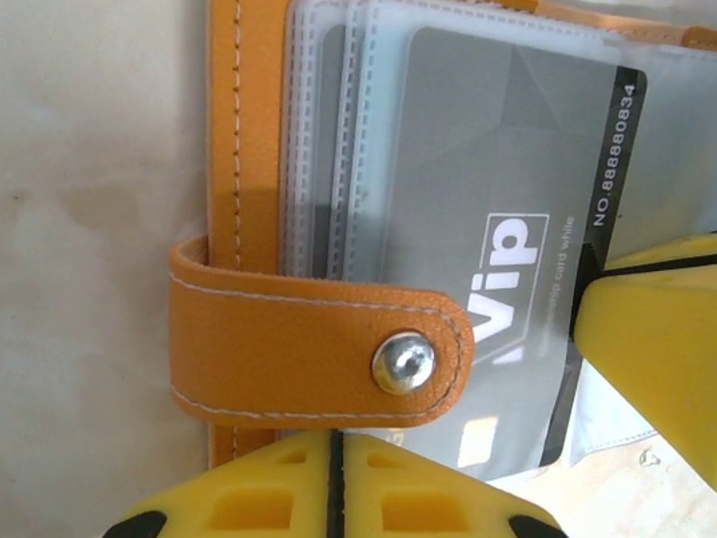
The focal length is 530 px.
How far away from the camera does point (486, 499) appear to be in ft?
0.225

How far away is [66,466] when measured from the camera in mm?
80

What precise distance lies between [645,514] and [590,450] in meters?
0.063

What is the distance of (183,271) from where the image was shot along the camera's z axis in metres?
0.067

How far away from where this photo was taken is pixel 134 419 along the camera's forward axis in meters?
0.084

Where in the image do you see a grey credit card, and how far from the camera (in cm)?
[489, 170], 9.0 cm

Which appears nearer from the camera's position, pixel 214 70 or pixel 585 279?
pixel 214 70

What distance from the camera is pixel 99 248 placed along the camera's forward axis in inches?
2.94

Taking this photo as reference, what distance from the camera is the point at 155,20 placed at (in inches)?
2.79

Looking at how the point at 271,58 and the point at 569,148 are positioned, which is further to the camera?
the point at 569,148

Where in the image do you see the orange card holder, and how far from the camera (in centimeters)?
[249, 143], 7.5 centimeters

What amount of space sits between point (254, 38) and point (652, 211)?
9.0 centimetres

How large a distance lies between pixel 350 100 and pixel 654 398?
0.243 ft

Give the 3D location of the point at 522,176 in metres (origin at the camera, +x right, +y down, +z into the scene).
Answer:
(0.029, -0.016, 0.094)

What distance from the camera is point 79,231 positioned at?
0.239 ft

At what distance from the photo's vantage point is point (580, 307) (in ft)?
0.363

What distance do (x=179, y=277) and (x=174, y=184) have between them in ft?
0.058

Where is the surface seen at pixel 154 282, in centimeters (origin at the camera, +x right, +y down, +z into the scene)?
(-3.2, 0.2, 8.0)

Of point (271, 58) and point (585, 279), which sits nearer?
point (271, 58)
